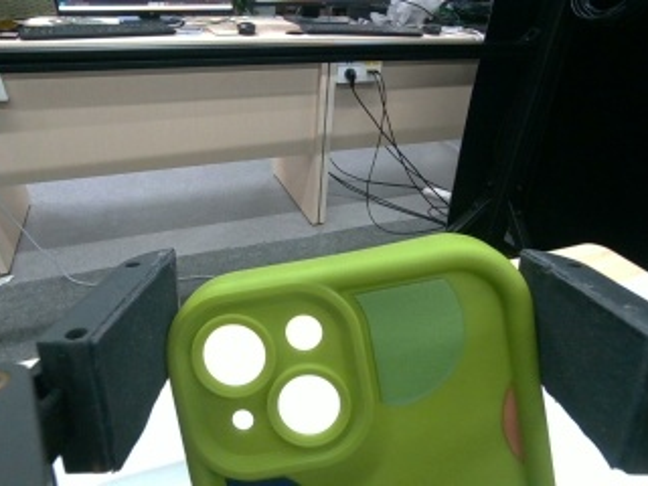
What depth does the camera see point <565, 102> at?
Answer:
125.1 cm
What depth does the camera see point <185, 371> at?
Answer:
8.7 cm
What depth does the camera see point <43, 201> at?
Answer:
196.2 cm
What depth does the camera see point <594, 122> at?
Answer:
118.8 cm
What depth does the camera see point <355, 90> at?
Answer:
160.1 cm
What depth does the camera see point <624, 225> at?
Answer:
116.8 cm
